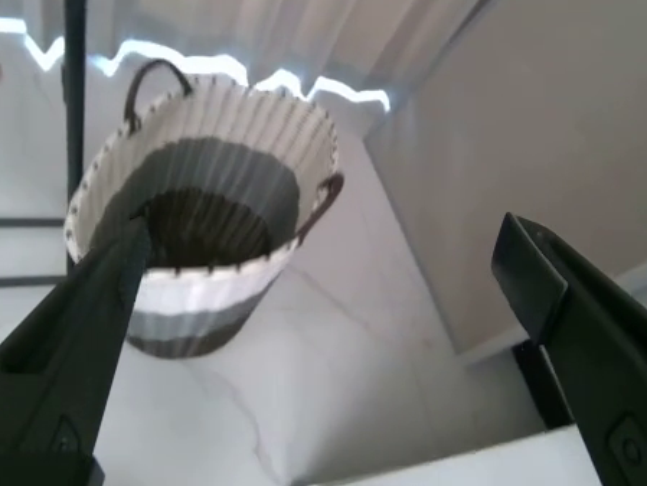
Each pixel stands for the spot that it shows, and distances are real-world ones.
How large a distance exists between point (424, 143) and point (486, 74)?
251 millimetres

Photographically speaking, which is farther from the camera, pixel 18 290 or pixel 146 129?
pixel 18 290

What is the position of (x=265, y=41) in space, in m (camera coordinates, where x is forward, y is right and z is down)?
(1.439, -0.180, -0.630)

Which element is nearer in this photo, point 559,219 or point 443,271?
point 559,219

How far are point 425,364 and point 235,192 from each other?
0.666 meters

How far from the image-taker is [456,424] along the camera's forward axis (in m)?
1.200

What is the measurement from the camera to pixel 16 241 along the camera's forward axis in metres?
0.947

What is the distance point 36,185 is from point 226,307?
63.5 centimetres

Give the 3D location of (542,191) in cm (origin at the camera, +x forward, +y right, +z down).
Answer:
(111.5, 50.6, -12.1)

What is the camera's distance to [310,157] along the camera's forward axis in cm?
93.5

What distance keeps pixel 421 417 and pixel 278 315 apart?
433 mm

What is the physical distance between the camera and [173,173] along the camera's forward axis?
95.0 cm

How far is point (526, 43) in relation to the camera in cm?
115.3

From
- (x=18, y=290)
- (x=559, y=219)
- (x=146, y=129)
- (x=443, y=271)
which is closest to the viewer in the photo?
(x=146, y=129)

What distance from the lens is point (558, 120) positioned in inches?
43.00

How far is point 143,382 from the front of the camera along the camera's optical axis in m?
0.921

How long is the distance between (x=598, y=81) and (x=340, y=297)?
755mm

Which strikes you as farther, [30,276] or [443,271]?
[443,271]

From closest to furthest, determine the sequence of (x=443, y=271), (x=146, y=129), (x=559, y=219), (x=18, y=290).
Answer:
(x=146, y=129) → (x=18, y=290) → (x=559, y=219) → (x=443, y=271)

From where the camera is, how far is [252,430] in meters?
0.973

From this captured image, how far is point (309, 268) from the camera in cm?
123.4

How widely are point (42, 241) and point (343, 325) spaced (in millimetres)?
733

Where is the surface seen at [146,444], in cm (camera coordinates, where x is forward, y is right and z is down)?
(87.0, -34.0, 38.7)
